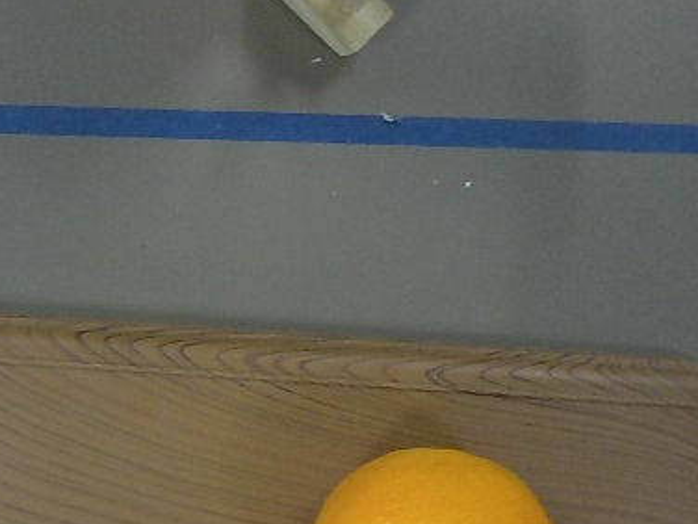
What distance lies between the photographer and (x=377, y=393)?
0.933 feet

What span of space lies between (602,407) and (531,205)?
7.2 cm

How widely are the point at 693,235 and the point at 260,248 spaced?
151mm

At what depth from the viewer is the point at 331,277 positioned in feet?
0.98

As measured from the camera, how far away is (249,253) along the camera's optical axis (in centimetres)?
29.5

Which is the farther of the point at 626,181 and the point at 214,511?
the point at 626,181

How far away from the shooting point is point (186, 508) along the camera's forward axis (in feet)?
0.91

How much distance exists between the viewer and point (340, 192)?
29.9 centimetres

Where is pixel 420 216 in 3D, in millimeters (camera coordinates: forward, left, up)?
(302, -24, 16)

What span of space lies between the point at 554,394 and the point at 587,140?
0.09m

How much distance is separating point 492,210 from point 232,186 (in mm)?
90

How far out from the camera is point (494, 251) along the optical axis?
0.30m

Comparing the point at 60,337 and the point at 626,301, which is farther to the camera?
the point at 626,301

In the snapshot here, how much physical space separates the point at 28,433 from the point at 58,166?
9.0 cm

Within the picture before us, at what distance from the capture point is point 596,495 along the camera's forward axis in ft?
0.96

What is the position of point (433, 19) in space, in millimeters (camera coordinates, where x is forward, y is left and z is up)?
(304, -29, 84)

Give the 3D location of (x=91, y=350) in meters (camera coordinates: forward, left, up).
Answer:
(0.274, 0.084, -0.029)

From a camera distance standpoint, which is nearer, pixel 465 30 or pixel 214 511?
pixel 214 511

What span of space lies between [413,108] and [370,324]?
0.08m

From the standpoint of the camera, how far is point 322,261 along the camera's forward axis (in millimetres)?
298

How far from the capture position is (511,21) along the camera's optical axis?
30.7cm
